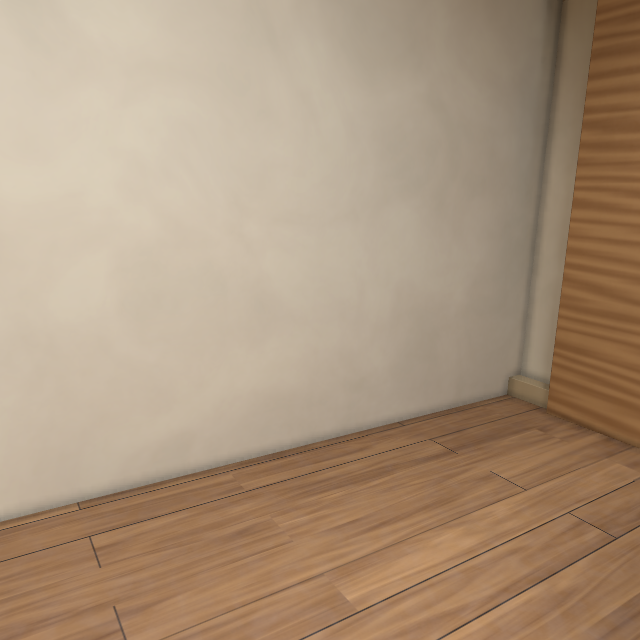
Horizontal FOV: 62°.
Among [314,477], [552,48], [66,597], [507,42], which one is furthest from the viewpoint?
[552,48]

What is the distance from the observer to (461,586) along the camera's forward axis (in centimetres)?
112.8

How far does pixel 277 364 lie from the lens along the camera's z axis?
5.414ft

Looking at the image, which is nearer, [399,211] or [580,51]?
[399,211]

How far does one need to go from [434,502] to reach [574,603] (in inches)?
16.67

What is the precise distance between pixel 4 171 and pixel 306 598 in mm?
1117

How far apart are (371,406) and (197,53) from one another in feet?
4.031

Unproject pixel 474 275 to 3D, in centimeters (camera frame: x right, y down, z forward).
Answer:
(59.6, -17.2, 205.5)

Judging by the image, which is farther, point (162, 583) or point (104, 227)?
point (104, 227)

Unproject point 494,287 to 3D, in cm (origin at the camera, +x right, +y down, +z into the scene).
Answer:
(69.9, -13.0, 213.3)

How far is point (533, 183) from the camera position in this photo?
2.138 meters

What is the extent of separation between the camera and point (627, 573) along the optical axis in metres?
1.184

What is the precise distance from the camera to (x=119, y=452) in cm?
143.4

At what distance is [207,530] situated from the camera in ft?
4.248

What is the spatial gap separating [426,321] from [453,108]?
748 mm

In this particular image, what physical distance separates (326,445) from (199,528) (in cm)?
57.4

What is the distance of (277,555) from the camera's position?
47.65 inches

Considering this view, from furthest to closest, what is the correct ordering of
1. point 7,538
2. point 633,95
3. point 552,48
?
point 552,48 → point 633,95 → point 7,538

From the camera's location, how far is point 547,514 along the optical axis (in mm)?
1406

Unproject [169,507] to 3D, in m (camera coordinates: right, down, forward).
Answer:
(-0.392, 0.488, 1.387)

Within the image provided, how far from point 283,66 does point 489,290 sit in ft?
3.826

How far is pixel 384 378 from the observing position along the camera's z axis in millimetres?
1905

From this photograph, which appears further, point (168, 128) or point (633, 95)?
point (633, 95)
